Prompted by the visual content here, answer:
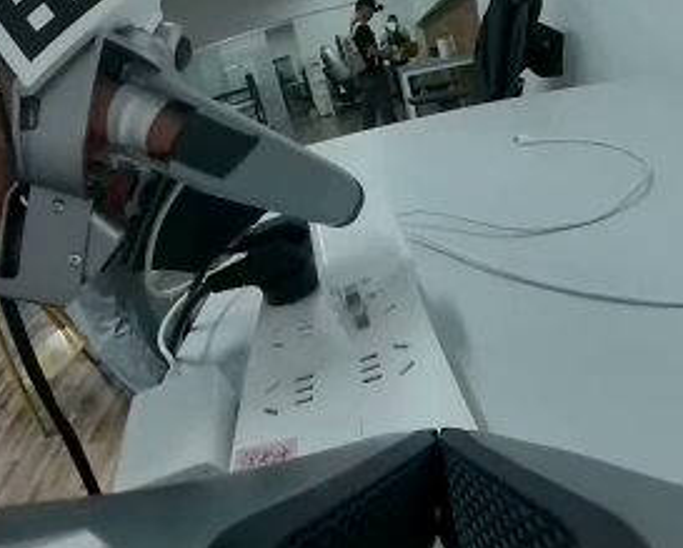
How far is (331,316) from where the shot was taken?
0.656 feet

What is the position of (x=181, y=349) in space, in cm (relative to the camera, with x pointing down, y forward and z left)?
(5.2, 26.7, 11.3)

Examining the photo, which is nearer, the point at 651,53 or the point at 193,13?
the point at 651,53

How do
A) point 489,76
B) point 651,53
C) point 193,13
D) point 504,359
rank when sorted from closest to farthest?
1. point 504,359
2. point 651,53
3. point 489,76
4. point 193,13

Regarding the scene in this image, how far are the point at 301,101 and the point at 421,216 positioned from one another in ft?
19.042

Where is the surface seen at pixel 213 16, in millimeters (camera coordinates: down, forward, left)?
(-3673, 4924, 2062)

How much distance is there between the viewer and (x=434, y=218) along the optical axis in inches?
12.30

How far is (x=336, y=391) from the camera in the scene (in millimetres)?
156

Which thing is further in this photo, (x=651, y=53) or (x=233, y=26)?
(x=233, y=26)

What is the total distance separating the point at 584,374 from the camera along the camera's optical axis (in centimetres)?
13.3

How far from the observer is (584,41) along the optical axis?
4.297 feet

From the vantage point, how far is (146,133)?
13.7 cm

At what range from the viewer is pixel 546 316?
0.170 m

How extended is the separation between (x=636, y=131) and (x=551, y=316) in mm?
384

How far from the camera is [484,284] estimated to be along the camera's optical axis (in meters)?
0.212

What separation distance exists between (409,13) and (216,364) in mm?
6075

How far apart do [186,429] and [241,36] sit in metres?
6.101
